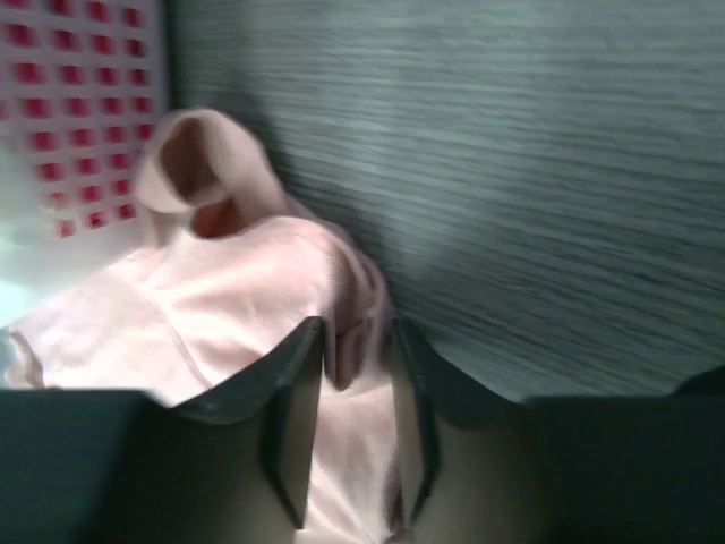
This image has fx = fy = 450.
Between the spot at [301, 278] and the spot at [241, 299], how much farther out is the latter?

1.0 inches.

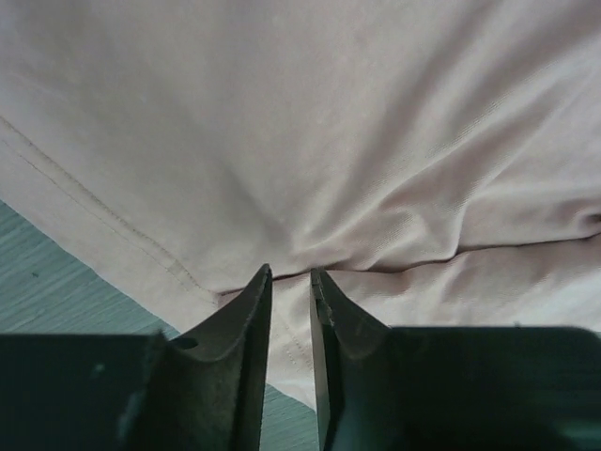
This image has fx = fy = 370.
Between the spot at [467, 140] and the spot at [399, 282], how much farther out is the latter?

1.2 inches.

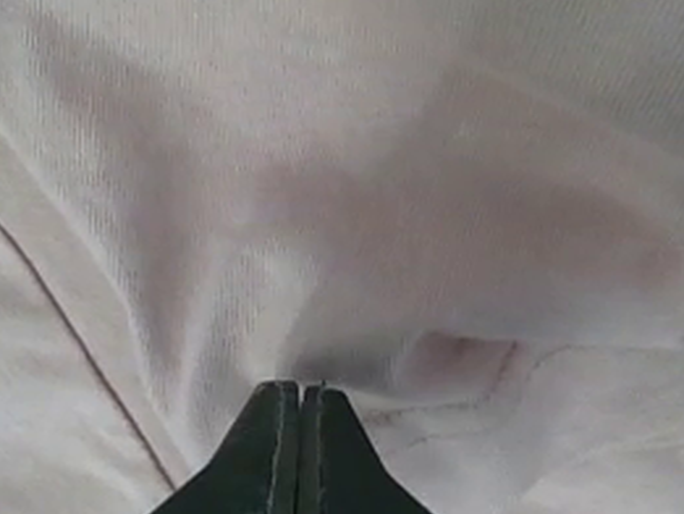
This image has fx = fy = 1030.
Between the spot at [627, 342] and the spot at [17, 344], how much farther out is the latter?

1.0 inches.

